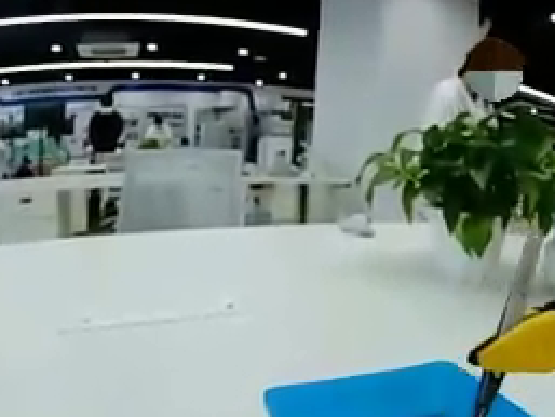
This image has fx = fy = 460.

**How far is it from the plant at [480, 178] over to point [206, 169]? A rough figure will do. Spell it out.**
One thousand one hundred fifty-seven millimetres

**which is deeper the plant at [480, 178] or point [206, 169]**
Point [206, 169]

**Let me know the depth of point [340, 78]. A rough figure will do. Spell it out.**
Three thousand four hundred ninety-five millimetres

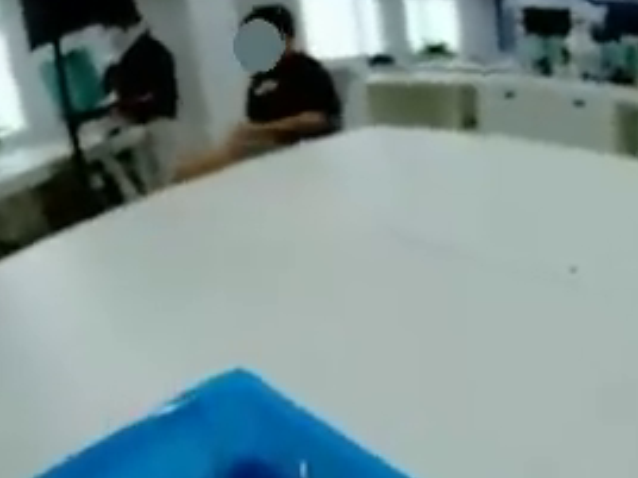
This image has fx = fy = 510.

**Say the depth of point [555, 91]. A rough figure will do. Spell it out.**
Two thousand two hundred thirty-seven millimetres

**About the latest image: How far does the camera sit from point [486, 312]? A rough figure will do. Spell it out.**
Three hundred sixty-one millimetres

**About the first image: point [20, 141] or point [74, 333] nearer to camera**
Point [74, 333]

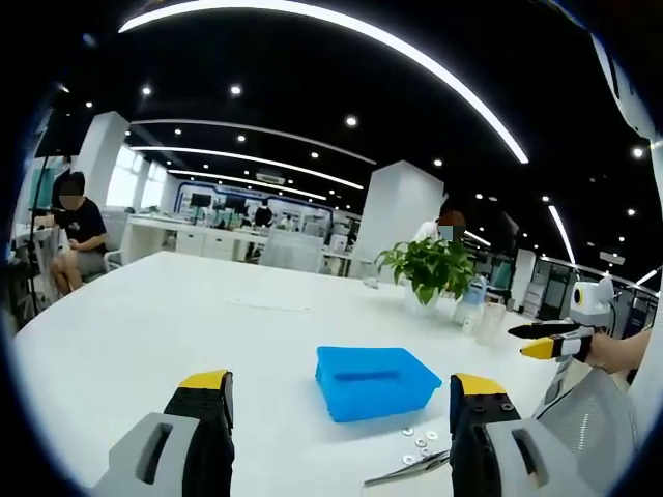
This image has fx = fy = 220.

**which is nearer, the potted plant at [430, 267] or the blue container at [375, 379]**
The blue container

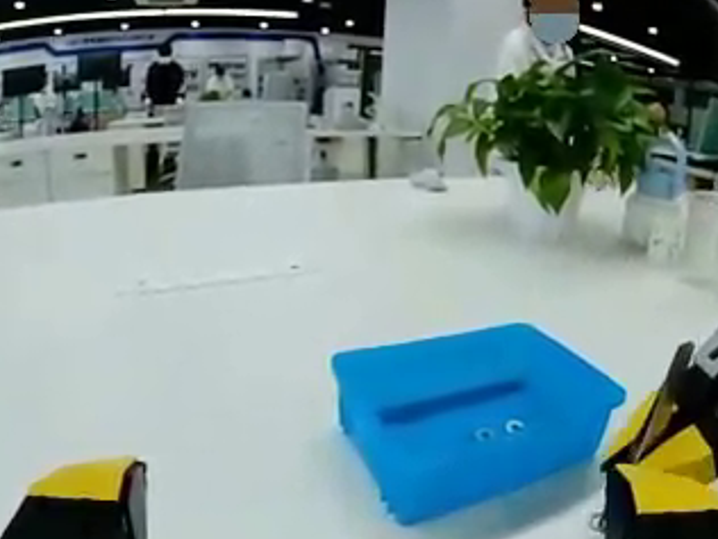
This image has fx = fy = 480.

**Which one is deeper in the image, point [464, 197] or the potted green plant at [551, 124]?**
Point [464, 197]

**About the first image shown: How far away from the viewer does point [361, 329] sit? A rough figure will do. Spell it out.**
Five hundred forty-eight millimetres

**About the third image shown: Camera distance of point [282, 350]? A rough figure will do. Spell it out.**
Three hundred seventy-five millimetres

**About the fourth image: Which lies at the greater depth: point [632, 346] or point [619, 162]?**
Point [619, 162]

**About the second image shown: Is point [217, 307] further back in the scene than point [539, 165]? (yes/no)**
No

